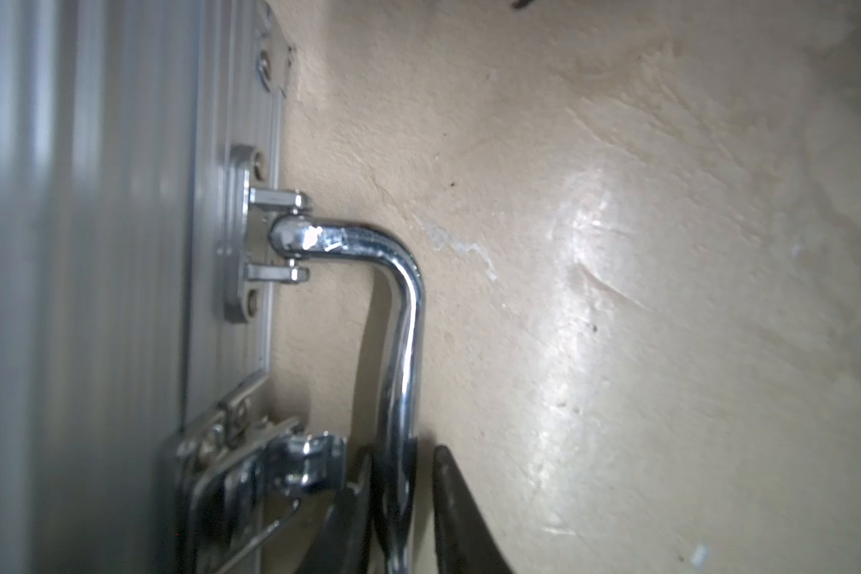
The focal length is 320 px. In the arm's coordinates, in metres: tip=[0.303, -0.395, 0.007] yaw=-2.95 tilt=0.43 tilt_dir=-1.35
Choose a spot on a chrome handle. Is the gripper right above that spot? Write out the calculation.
Chrome handle: at (405, 320)
Where the gripper would land: (406, 460)
Error right in the picture: about 0.000 m
Error up in the picture: about 0.041 m
Picture right, in the arm's axes = (cos(yaw), sin(yaw)) = (cos(-2.95), sin(-2.95)) = (-0.982, -0.190)
Picture up, in the arm's axes = (-sin(yaw), cos(yaw)) = (0.190, -0.982)
Move = error right * picture right + error up * picture up = 0.000 * (-0.982, -0.190) + 0.041 * (0.190, -0.982) = (0.008, -0.040) m
Goal = tip + move = (0.303, -0.395) + (0.008, -0.040) = (0.311, -0.435) m
Distance to move = sqrt(0.008^2 + (-0.040)^2) = 0.041 m
Lined up (within 0.02 m)? 0.041 >= 0.02, so no
